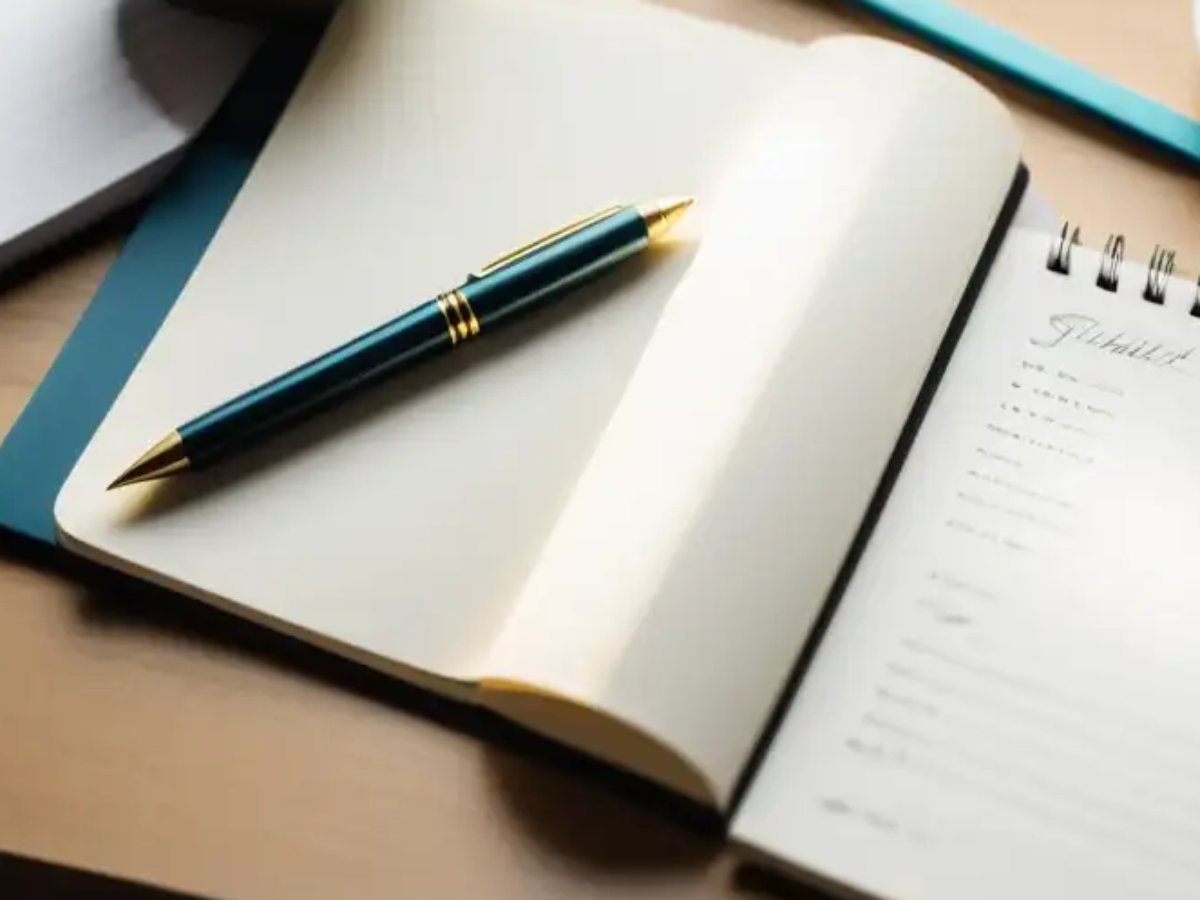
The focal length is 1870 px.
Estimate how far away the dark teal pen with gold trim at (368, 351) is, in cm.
58.3
